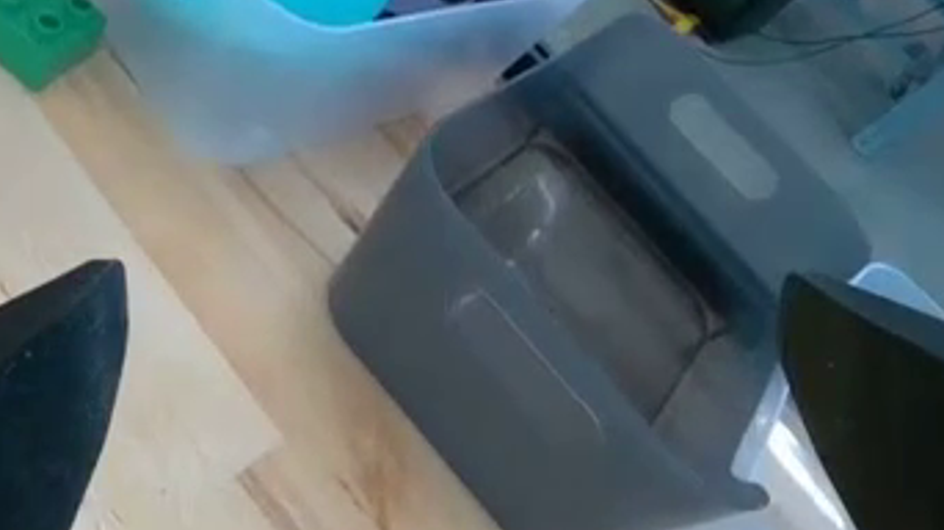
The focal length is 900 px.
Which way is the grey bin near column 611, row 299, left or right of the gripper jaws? right
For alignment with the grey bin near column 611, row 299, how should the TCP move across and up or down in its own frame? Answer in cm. 9.1 to the right, then 14.0 down
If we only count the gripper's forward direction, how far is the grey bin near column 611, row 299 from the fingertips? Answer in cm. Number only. 24.3
